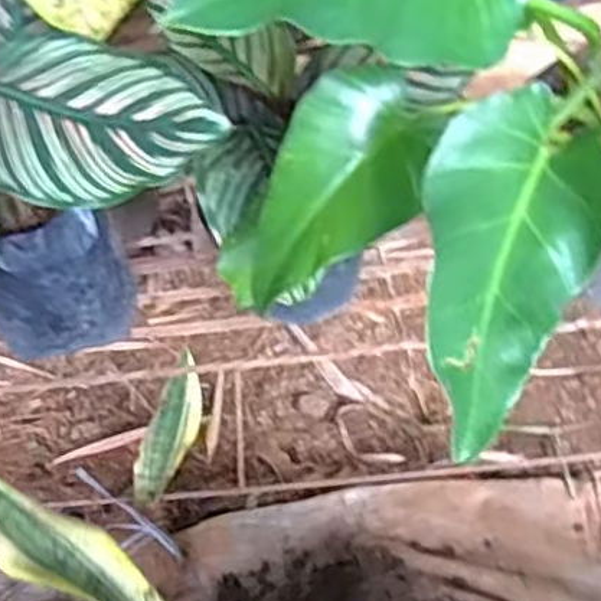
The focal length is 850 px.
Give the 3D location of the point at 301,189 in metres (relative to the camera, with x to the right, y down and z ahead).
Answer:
(-0.002, -0.073, 0.606)

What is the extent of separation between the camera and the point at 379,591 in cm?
85.6

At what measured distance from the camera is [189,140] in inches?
22.05

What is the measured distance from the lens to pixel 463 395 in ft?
1.55

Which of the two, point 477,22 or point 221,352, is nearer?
point 477,22

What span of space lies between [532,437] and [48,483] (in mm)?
628

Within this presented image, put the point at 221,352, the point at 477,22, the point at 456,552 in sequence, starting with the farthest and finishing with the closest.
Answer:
the point at 221,352
the point at 456,552
the point at 477,22

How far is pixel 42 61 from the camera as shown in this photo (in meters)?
0.61

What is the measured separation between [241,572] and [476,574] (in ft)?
0.86

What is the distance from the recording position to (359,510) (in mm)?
1008

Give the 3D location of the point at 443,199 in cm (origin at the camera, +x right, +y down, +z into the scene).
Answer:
(7.4, -5.2, 49.0)

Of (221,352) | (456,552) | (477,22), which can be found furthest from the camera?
(221,352)

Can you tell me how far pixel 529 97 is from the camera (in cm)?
50.4

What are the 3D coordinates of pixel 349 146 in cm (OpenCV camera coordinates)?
(2.9, -10.0, 60.2)

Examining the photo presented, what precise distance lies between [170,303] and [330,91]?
2.564ft

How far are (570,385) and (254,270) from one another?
0.70 m

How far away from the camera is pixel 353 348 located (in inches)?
48.76

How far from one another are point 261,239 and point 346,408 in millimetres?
566

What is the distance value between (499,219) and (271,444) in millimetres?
668

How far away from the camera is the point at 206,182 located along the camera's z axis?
707mm

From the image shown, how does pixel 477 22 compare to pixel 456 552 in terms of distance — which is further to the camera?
pixel 456 552

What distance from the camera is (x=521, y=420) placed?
1.14 meters
